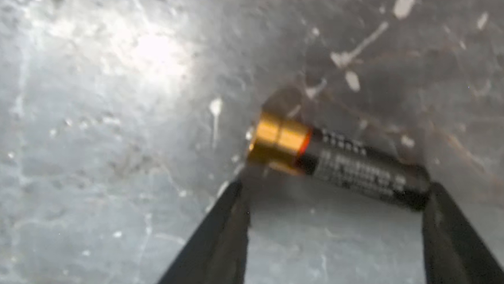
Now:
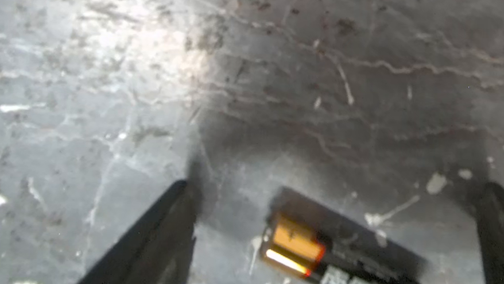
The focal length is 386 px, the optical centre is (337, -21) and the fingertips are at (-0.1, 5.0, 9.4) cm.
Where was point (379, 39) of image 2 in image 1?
out of view
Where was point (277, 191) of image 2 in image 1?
[229, 41]
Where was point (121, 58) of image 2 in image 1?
out of view
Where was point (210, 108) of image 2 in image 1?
out of view
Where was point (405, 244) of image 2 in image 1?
[379, 83]
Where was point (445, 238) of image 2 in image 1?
[421, 69]
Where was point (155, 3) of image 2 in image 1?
out of view
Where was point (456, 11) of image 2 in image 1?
out of view
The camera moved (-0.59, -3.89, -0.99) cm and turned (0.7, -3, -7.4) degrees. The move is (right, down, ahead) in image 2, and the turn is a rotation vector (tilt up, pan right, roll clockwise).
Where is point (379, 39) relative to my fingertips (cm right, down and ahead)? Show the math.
Match in image 1: out of view, so can't triangulate
Depth by eye ≈ 8.7 cm
Right of the camera = (x - centre x) · depth / focal length = (379 - 337) · 8.7 / 386 = 0.9 cm
Down from the camera = (y - centre y) · depth / focal length = (39 - (-21)) · 8.7 / 386 = 1.4 cm
From the fingertips = (right, down, depth) - fingertips = (0.9, 1.4, 8.7) - (-0.1, 5.0, 9.4) = (1.0, -3.6, -0.7) cm
If I closed now, would that point be between the fingertips? no
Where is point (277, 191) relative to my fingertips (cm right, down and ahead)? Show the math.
Match in image 1: (229, 41)
Lens distortion: small
With the camera's turn undone = (229, 41) rotated by (-0.7, 3, 7.4) degrees = (243, 32)
Disparity in y = 32 - 191 = -159 px
Pixels from centre = 32 - (-21) = 53 px
Depth = (focal length · move down - pixels from centre · move ahead) / disparity = (386 · (-3.89) - 53 · (-0.99)) / (-159) = (-1501.54 - (-52.47)) / (-159) = -1449.07 / (-159) = 9.1 cm
Right of the camera ≈ -1.4 cm
Down from the camera ≈ 4.7 cm
From the fingertips = (right, down, depth) - fingertips = (-1.4, 4.7, 9.1) - (-0.1, 5.0, 9.4) = (-1.3, -0.3, -0.3) cm
If I closed now, would that point be between the fingertips? yes
